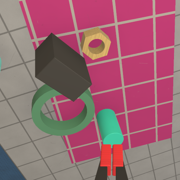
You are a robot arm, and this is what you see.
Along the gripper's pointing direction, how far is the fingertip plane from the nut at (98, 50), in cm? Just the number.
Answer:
24.5
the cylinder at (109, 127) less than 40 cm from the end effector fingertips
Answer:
yep
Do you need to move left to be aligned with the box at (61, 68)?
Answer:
yep
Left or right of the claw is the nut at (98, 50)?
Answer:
left
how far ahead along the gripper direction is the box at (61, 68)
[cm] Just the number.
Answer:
16.7
